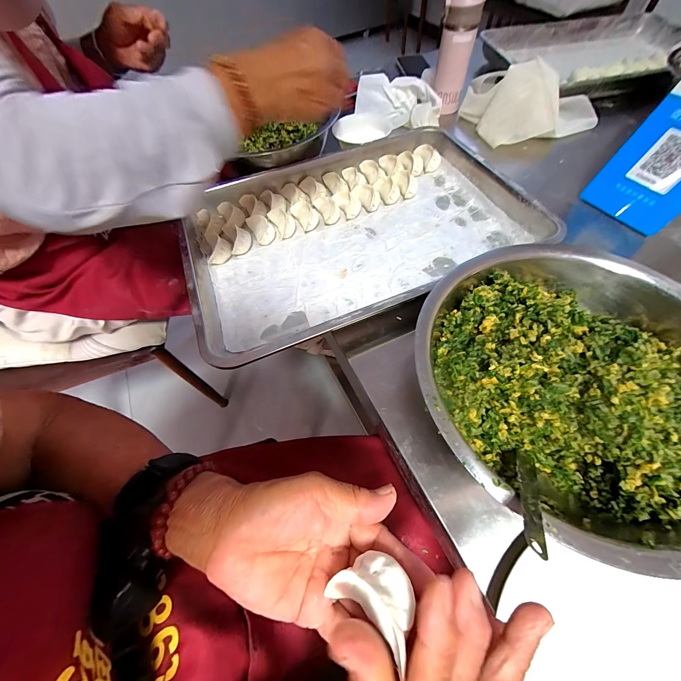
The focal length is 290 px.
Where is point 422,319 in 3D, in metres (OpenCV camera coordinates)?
(0.080, -0.021, 0.280)

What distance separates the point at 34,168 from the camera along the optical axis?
0.220 m

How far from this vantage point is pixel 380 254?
43.6cm

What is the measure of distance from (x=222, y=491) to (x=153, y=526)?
4.9 cm

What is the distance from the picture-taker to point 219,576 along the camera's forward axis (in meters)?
0.176

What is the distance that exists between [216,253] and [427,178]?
0.390 meters

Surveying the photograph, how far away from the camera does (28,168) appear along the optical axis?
0.219 metres

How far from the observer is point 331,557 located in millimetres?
200

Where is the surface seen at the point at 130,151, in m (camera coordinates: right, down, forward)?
(-0.170, -0.154, 0.233)

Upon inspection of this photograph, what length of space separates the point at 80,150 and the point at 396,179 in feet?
1.401

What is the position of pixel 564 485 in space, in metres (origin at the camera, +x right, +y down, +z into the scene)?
(0.208, 0.135, 0.266)

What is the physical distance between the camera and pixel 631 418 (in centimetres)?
21.6

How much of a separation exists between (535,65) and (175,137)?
62.1 centimetres

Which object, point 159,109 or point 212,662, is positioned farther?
point 159,109

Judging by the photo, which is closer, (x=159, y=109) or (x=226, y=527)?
(x=226, y=527)

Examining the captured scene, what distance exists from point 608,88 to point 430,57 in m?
0.419

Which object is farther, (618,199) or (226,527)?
(618,199)

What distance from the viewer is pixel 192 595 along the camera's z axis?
217 millimetres

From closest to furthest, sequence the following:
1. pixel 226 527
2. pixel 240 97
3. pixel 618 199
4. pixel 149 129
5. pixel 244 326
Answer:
pixel 226 527
pixel 149 129
pixel 240 97
pixel 244 326
pixel 618 199

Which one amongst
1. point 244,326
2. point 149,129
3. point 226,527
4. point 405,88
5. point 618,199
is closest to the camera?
point 226,527

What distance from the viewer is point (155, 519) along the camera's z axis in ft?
0.635

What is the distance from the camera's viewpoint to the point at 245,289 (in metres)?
0.415

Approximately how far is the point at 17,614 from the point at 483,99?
0.872 meters
